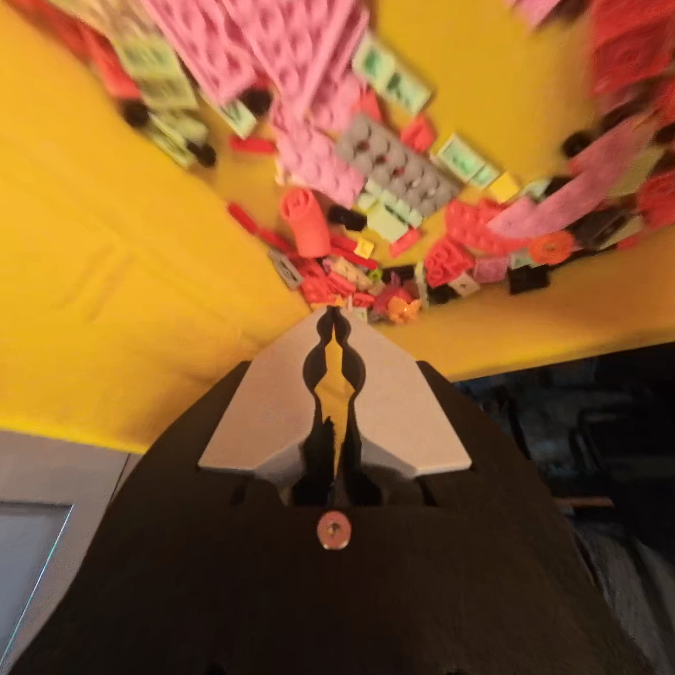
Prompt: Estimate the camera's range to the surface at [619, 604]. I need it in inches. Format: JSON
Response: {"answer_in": 8.5}

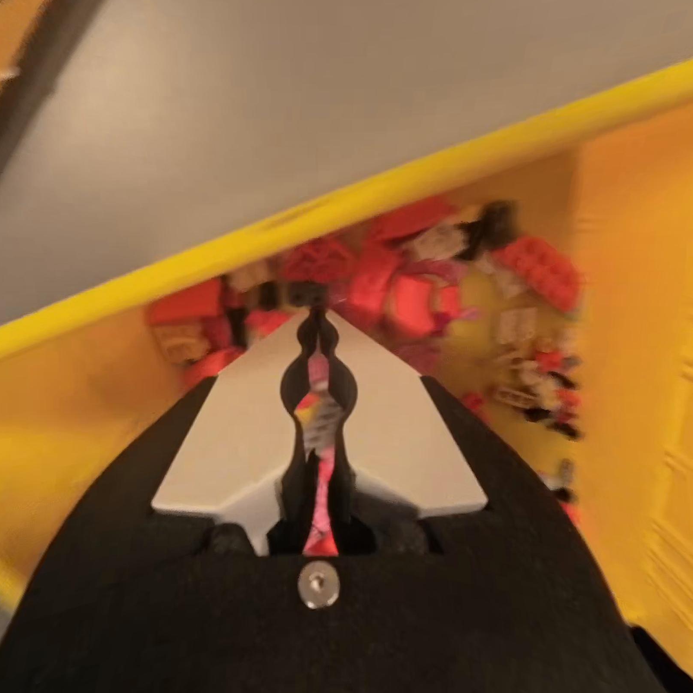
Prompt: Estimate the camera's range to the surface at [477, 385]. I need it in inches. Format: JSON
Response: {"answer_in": 7.4}

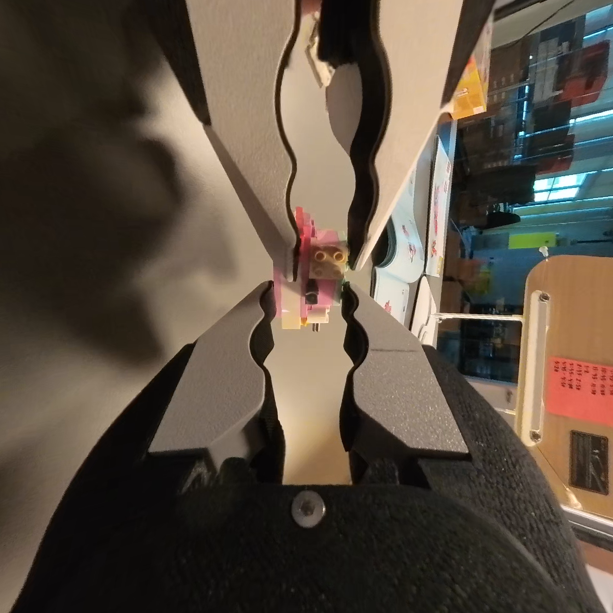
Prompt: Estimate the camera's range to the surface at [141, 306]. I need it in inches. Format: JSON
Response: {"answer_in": 4.7}

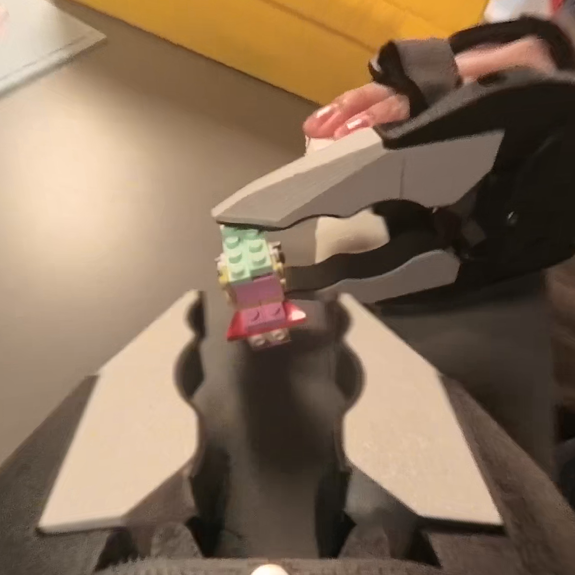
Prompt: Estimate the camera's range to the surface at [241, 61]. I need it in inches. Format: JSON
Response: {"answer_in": 11.9}

